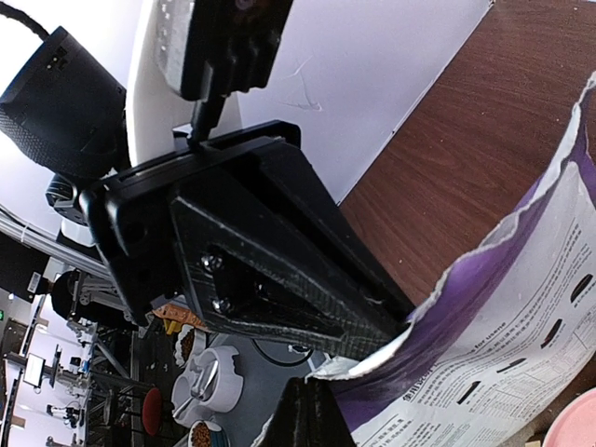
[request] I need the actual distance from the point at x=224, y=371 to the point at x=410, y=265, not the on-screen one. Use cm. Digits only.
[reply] 44.2
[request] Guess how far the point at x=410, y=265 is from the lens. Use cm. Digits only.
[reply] 44.1
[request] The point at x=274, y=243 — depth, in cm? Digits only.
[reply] 8.6
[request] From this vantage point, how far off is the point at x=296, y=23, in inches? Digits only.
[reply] 18.9
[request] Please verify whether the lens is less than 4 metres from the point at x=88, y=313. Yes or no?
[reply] Yes.
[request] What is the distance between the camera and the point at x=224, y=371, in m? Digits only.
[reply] 0.607
